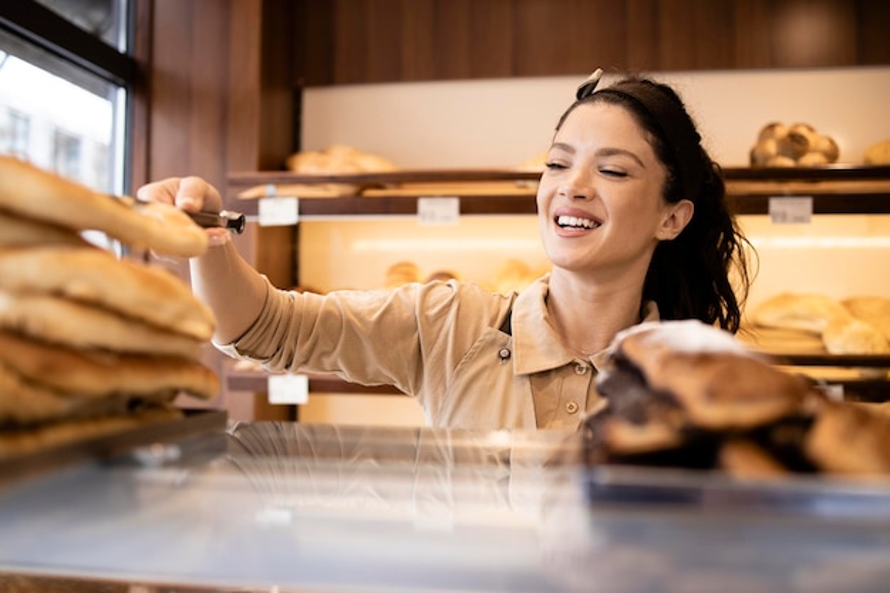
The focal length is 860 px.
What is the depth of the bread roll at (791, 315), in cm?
299.8
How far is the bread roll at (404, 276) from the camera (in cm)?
330.7
